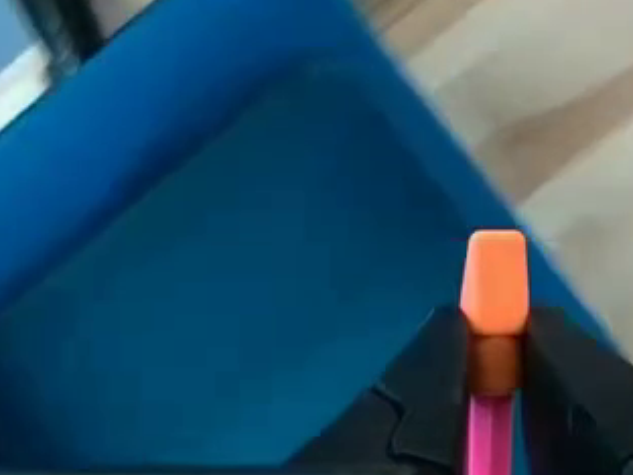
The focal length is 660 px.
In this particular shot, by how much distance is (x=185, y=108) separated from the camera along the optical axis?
0.200 m

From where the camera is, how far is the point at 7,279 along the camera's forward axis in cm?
22.9

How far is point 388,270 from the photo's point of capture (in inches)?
8.19

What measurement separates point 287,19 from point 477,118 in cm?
6.5

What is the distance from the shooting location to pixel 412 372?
7.9 cm

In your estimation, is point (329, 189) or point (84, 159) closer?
point (84, 159)

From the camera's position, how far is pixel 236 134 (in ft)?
0.721

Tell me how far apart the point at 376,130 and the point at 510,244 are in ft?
0.373

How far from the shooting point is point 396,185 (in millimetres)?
207

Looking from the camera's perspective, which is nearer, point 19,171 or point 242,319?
point 19,171

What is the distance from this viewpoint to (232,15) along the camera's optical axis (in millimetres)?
170

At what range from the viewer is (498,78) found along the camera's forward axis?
0.200 m

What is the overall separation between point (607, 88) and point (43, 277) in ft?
0.633

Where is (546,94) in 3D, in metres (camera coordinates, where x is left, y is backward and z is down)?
(-0.072, -0.196, -0.045)

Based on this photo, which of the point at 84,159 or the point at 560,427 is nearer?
the point at 560,427

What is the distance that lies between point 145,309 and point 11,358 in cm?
5.0

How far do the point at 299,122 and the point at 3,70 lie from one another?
0.104m

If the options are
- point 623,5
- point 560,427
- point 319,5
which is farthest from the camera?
point 623,5

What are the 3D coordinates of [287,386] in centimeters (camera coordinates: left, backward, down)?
(0.8, -21.8, 4.8)

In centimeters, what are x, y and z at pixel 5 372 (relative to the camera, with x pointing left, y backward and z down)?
(10.2, -24.3, 4.5)

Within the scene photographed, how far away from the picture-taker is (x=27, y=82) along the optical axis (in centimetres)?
23.5

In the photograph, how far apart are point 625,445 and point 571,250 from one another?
0.475 feet

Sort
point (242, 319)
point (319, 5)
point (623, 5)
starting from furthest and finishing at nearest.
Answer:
point (242, 319), point (623, 5), point (319, 5)
